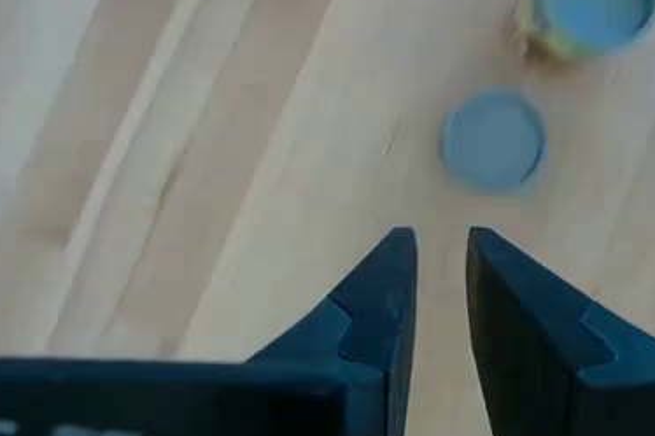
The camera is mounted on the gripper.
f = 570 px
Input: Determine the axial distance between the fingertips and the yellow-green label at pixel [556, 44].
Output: The approach depth from the fingertips to the yellow-green label at pixel [556, 44] is about 23.7 cm.
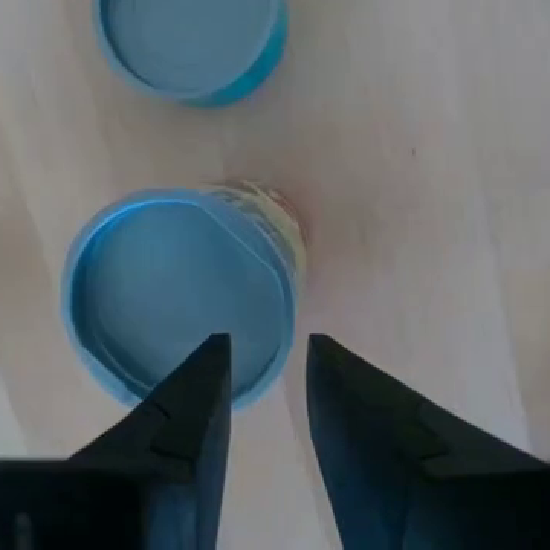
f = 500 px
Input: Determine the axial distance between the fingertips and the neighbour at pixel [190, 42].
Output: The approach depth from the fingertips to the neighbour at pixel [190, 42] is about 9.2 cm.
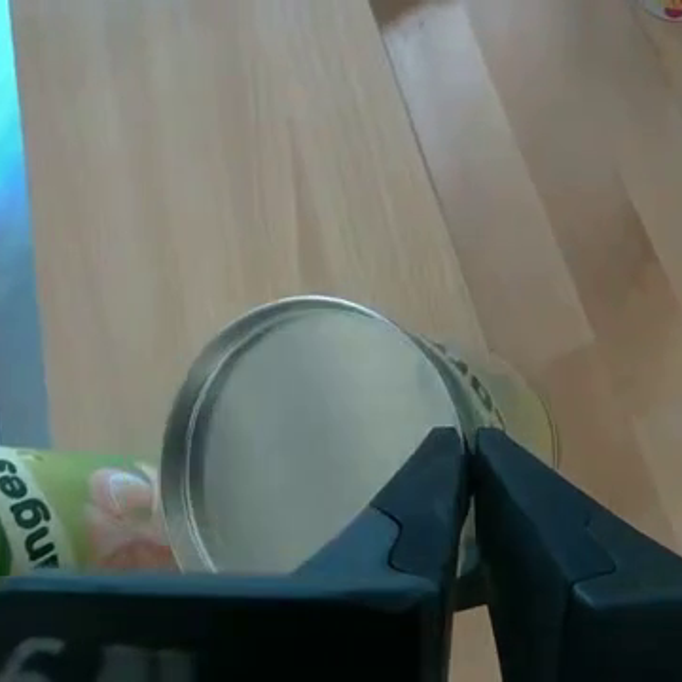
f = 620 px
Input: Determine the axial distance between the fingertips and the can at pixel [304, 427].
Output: The approach depth from the fingertips to the can at pixel [304, 427] is about 1.6 cm.
